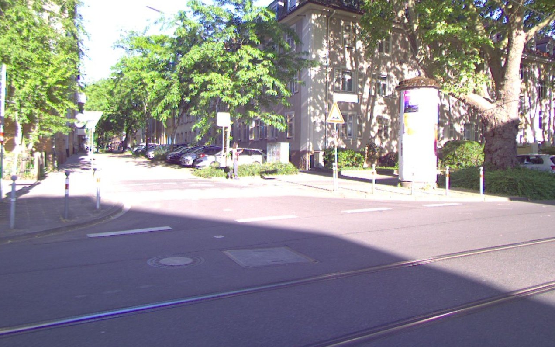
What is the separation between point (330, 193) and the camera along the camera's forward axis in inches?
544

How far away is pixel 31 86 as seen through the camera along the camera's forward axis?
1505cm

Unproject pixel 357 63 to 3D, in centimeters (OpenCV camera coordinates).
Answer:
(547, -731, 2955)

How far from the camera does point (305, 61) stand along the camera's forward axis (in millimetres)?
23876

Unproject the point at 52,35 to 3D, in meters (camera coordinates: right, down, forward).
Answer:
(-9.01, -5.30, 16.39)

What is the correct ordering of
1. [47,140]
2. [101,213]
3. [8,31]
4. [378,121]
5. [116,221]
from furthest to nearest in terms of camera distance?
[378,121] > [47,140] > [8,31] > [101,213] > [116,221]

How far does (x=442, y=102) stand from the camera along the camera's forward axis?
35.0m

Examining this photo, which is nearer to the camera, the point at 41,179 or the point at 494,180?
the point at 41,179

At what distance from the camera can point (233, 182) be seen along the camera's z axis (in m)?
15.9

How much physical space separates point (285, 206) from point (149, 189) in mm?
4611

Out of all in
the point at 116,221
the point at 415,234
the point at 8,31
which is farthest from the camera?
the point at 8,31

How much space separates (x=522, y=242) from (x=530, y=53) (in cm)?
4057

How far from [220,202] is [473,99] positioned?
518 inches

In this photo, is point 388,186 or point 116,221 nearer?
point 116,221

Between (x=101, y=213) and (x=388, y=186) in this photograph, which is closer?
(x=101, y=213)

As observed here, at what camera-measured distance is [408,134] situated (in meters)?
17.0

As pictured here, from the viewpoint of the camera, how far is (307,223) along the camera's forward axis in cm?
863

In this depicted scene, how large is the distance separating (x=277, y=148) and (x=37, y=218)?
17193 mm

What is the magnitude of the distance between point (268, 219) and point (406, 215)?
317cm

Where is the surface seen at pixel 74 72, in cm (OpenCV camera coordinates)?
(-833, -397, 1694)

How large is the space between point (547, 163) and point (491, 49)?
5330 millimetres

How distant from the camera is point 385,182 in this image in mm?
17378

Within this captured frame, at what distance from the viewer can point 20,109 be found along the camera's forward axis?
15326 millimetres
